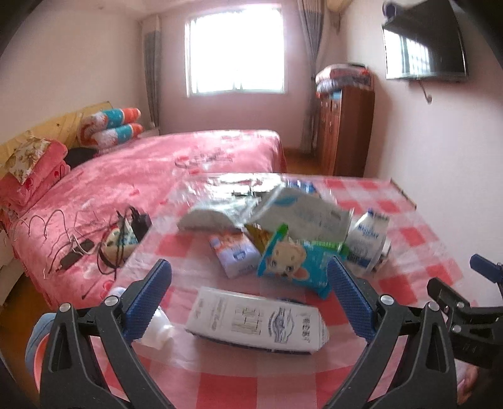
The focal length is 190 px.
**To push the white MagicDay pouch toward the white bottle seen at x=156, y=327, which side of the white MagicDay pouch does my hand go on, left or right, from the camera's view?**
right

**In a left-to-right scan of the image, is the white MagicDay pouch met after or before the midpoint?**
after

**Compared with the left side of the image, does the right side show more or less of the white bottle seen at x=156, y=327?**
less

